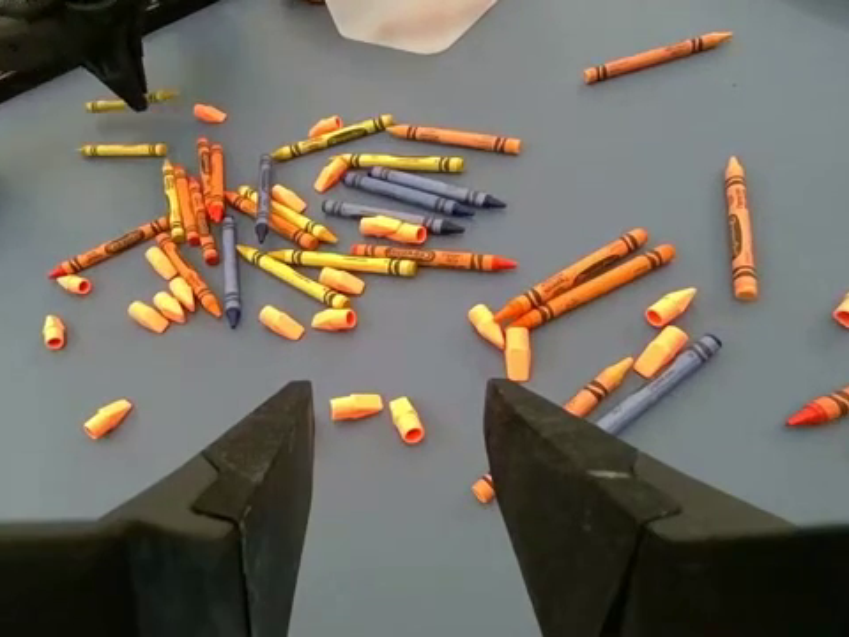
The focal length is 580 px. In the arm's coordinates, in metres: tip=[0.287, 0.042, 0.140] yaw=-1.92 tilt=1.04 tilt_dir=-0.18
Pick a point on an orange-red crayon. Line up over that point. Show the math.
Orange-red crayon: at (646, 262)
Where the gripper would land: (481, 589)
Gap right in the picture ≈ 0.100 m
Gap up in the picture ≈ 0.140 m
Picture right, in the arm's axes = (cos(yaw), sin(yaw)) = (cos(-1.92), sin(-1.92)) = (-0.342, -0.940)
Picture up, in the arm's axes = (-sin(yaw), cos(yaw)) = (0.940, -0.342)
Move = gap right × picture right + gap up × picture up = 0.100 × (-0.342, -0.940) + 0.140 × (0.940, -0.342) = (0.097, -0.142) m
Target = tip + move = (0.287, 0.042) + (0.097, -0.142) = (0.384, -0.100) m
Length of the move = √(0.097² + (-0.142)²) = 0.172 m
Lined up before moving (within 0.02 m)? 0.172 ≥ 0.02, so no
